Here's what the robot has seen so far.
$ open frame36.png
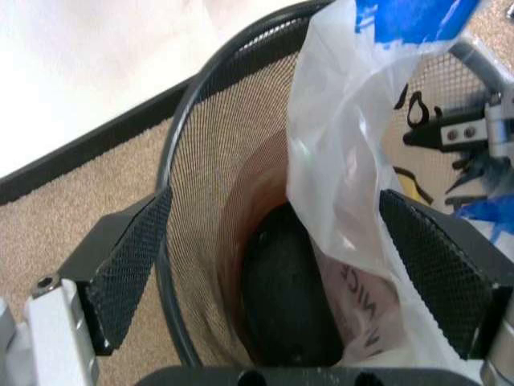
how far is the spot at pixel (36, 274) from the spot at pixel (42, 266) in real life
14 millimetres

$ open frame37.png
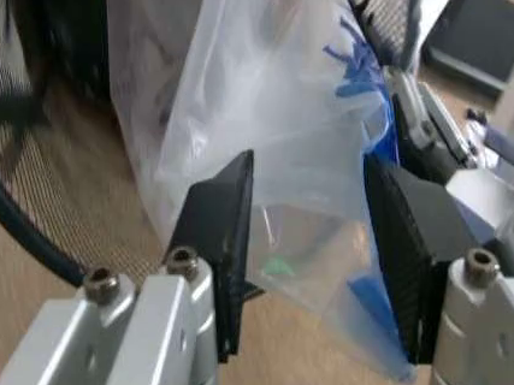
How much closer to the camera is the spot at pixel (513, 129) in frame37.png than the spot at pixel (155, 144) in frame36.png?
343 millimetres

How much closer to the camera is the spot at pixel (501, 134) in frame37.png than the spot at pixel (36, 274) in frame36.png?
294 millimetres

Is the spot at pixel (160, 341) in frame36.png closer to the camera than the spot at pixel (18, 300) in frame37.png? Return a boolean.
True

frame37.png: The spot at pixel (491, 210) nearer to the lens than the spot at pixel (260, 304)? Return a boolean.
True

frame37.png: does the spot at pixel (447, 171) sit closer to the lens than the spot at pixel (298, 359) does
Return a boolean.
True

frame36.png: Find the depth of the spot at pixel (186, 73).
481 millimetres

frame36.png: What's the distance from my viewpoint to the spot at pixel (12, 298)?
452 millimetres

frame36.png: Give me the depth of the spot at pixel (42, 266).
465 millimetres

